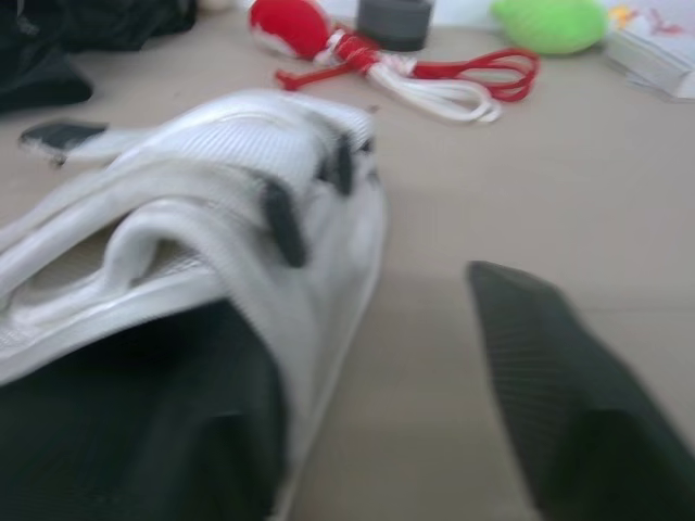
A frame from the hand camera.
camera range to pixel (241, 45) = 332 millimeters
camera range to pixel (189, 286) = 67 millimeters
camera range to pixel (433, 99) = 271 millimeters
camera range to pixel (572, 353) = 64 millimeters
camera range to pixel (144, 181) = 73 millimeters
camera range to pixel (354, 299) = 118 millimeters
